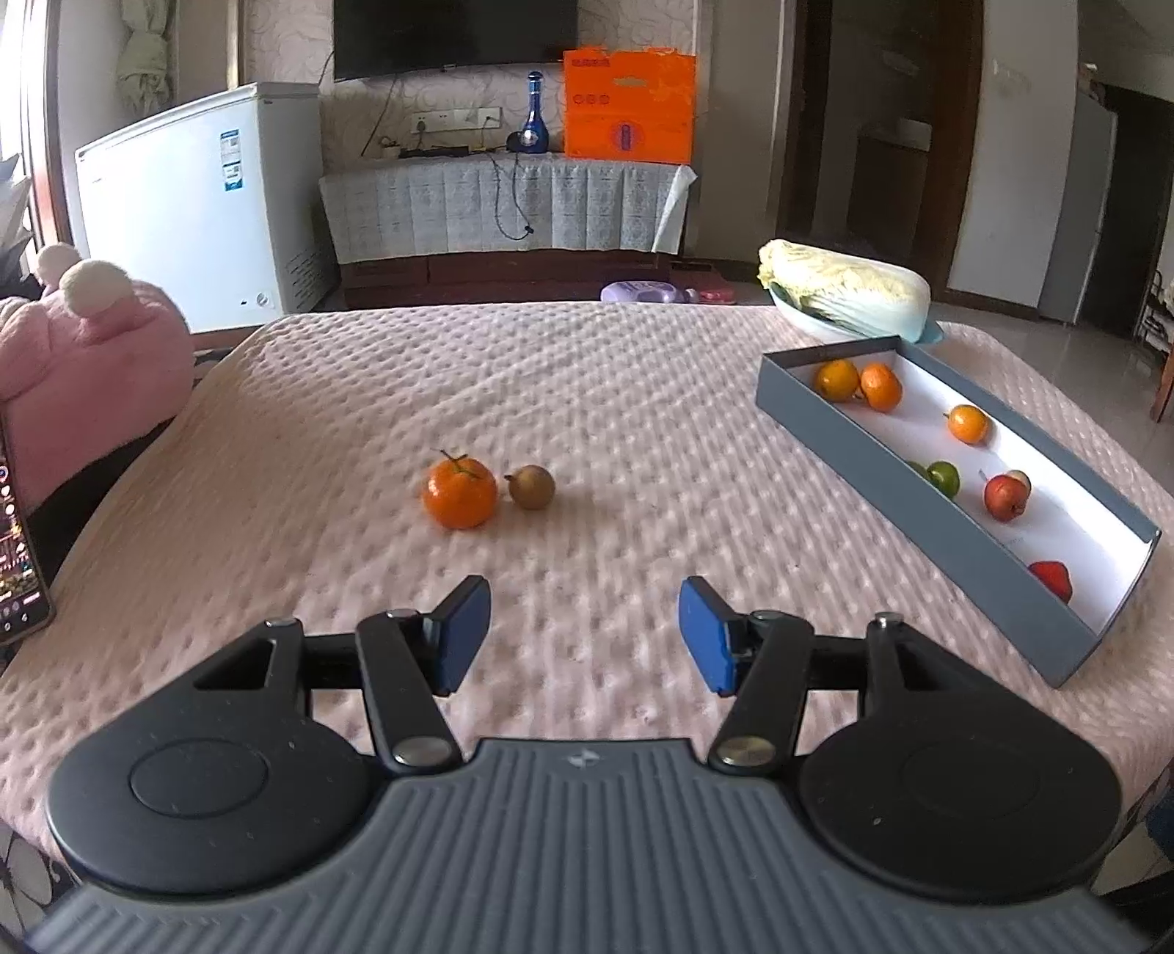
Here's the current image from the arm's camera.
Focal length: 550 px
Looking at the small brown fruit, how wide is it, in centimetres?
2.6
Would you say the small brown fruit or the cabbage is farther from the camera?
cabbage
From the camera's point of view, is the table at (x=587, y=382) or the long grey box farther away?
table
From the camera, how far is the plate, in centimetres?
48.5
